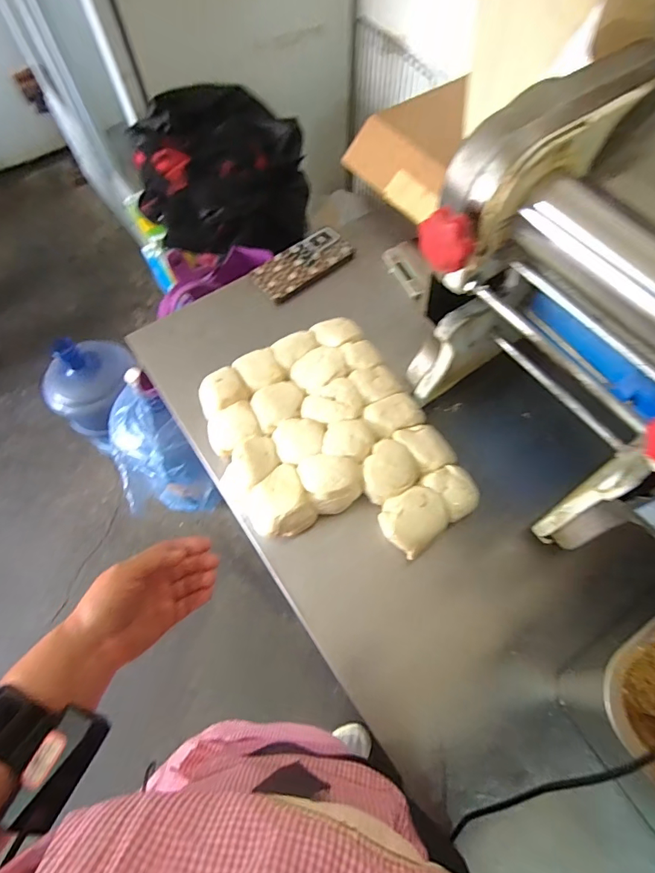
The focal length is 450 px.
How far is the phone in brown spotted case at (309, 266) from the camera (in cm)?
73.5
